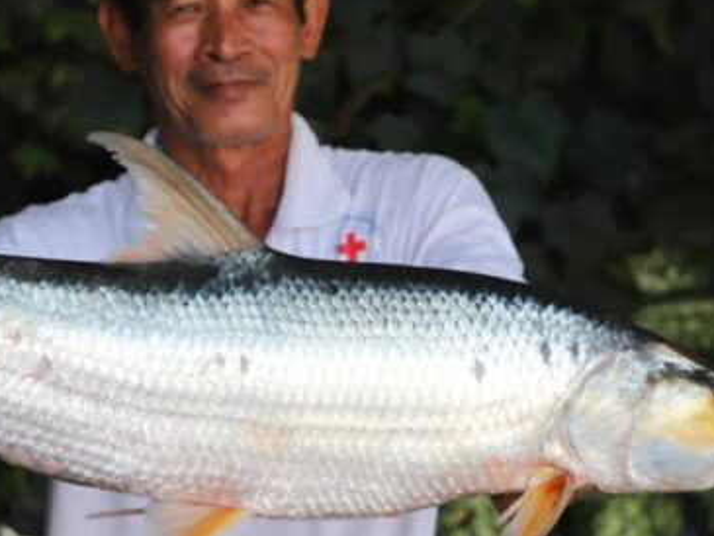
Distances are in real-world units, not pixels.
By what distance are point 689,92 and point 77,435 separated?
2824 mm

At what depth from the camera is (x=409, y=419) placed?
7.64 ft

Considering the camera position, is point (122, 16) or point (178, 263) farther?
point (122, 16)

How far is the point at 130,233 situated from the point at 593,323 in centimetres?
89

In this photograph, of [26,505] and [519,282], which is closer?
[519,282]

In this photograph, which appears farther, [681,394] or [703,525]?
[703,525]

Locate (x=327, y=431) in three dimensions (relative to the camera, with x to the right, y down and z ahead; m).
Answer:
(-0.04, 0.20, 2.33)

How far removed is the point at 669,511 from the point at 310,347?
7.16 ft

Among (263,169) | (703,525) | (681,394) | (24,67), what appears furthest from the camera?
(703,525)

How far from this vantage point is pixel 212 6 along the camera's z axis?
288 cm

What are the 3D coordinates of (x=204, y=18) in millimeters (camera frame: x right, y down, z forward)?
(-237, -389, 2888)

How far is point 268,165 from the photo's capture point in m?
2.95

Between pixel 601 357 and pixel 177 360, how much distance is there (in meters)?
0.53

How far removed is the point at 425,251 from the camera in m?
2.85

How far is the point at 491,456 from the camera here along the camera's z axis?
2.32 m

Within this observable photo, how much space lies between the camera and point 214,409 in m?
2.33

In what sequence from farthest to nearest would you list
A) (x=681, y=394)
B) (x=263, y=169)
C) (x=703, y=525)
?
1. (x=703, y=525)
2. (x=263, y=169)
3. (x=681, y=394)

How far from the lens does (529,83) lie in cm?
444

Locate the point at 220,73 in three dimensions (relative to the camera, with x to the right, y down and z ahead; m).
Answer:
(-0.21, -0.30, 2.85)

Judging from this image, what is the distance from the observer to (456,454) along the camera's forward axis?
2.33 meters

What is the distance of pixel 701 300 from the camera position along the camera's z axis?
14.2 ft

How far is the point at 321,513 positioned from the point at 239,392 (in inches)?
7.4

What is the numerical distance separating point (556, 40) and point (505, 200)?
1.71ft
